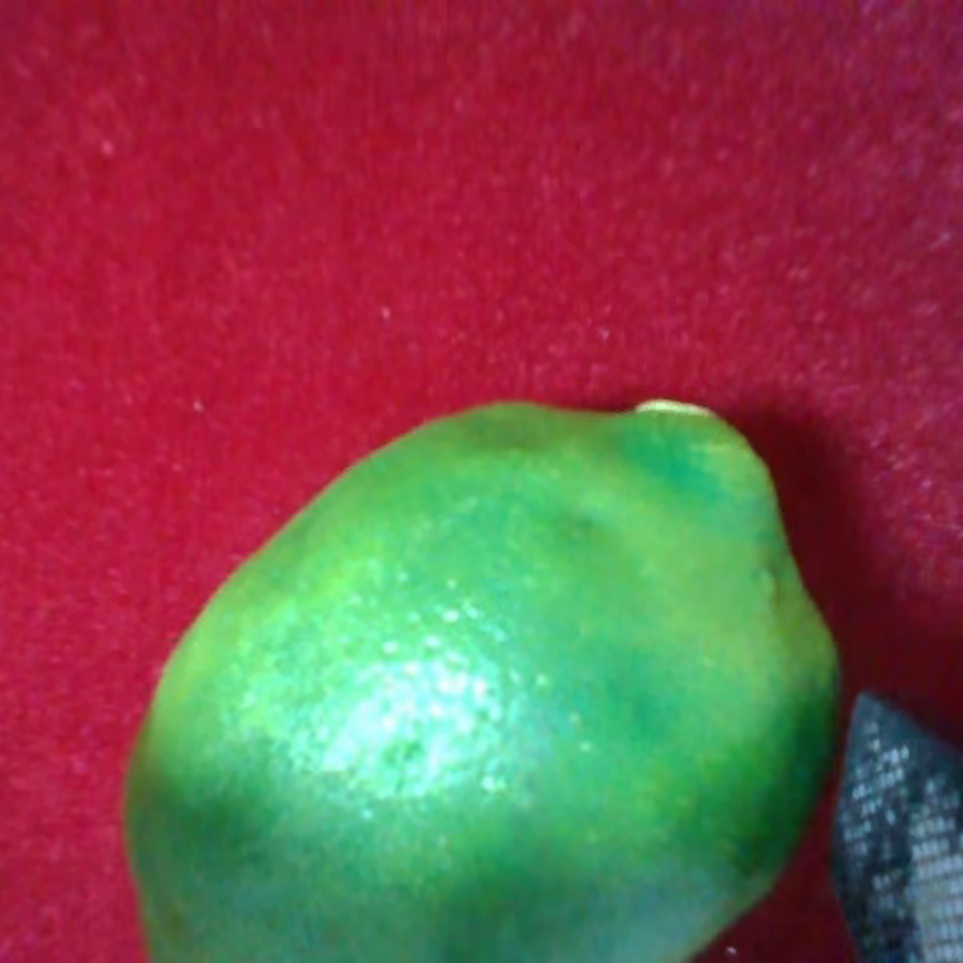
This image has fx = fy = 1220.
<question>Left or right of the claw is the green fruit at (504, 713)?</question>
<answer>right</answer>
